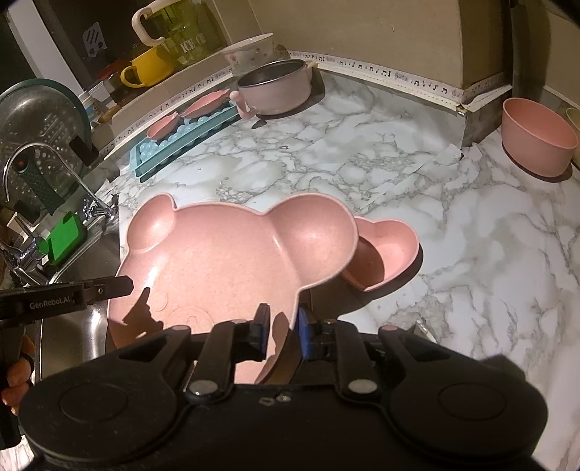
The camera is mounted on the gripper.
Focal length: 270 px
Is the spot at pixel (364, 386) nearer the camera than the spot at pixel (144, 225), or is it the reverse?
the spot at pixel (364, 386)
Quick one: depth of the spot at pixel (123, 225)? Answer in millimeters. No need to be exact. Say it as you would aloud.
three hundred eighty-five millimetres
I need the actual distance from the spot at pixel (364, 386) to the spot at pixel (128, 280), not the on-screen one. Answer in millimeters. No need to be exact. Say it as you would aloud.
two hundred fifteen millimetres
